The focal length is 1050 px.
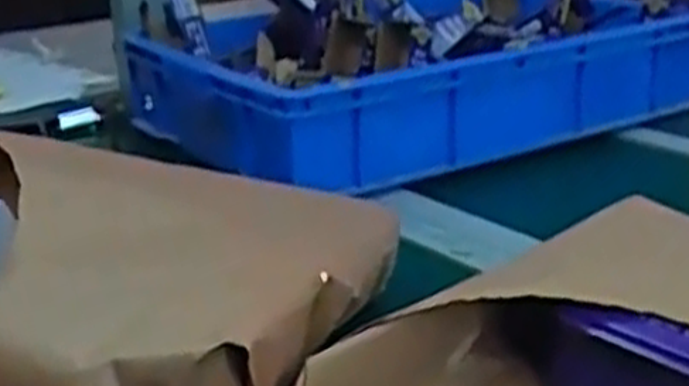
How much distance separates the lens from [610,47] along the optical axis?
1130 millimetres

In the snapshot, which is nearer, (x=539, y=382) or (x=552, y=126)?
(x=539, y=382)

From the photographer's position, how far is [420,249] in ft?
2.925

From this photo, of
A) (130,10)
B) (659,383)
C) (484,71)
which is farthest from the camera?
(130,10)

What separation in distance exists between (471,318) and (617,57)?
1.996ft

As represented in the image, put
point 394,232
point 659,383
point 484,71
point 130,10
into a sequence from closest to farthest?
point 659,383, point 394,232, point 484,71, point 130,10

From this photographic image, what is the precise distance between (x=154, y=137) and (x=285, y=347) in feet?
2.451

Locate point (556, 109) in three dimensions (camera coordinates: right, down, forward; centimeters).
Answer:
(22.3, -8.8, 111.0)

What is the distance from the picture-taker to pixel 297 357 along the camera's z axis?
0.545 metres

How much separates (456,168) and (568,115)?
144 mm

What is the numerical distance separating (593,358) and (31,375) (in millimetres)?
309

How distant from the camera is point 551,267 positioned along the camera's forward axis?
624mm

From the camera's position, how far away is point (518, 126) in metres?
1.096

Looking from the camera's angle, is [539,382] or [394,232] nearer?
[539,382]

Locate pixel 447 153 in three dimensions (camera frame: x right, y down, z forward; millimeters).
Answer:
(105, -40, 1069)

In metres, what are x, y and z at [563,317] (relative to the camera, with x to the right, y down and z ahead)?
(0.125, 0.071, 0.600)

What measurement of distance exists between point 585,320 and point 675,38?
2.194 feet

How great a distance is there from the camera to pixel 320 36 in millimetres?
1144

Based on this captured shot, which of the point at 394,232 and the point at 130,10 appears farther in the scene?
the point at 130,10

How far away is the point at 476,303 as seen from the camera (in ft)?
1.976

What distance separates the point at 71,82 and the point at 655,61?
0.838m

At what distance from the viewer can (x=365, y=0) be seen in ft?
4.264

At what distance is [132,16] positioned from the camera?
3.901ft
